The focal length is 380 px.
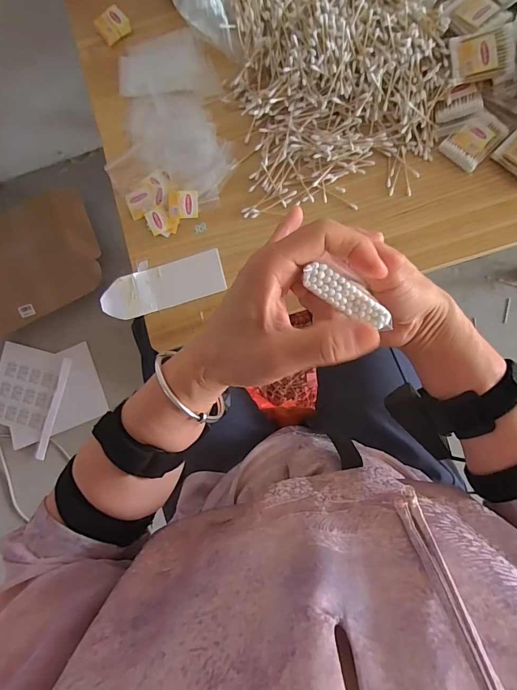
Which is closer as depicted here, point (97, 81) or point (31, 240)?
point (97, 81)

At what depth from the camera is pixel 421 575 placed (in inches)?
7.47

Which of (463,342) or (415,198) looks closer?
(463,342)

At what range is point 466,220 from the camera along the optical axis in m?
0.519

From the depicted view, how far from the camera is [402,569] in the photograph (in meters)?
0.195

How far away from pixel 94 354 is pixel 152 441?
0.943 m

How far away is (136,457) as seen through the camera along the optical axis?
26.5cm

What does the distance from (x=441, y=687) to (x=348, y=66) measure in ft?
2.041

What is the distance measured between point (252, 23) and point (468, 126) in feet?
1.095

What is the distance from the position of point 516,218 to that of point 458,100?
175 mm

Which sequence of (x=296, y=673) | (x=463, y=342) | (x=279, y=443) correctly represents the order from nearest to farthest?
(x=296, y=673) < (x=463, y=342) < (x=279, y=443)

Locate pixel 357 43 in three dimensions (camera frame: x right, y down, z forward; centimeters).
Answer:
(13.2, -40.0, 50.5)

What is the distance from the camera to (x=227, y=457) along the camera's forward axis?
52.8cm

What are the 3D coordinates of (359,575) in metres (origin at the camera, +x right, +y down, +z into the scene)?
(0.051, 0.116, 0.193)

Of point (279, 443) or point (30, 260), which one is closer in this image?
point (279, 443)

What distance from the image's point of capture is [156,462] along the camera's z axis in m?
0.271

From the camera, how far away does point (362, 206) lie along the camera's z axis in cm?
53.4

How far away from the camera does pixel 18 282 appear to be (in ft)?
3.613

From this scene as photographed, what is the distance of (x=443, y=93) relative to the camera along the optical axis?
19.86 inches

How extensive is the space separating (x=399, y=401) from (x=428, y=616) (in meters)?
0.207

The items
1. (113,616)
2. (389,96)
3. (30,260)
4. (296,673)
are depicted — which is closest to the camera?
(296,673)

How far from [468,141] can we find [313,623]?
0.582 meters

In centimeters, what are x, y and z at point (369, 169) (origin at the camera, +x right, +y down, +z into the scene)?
(15.6, -24.6, 53.4)
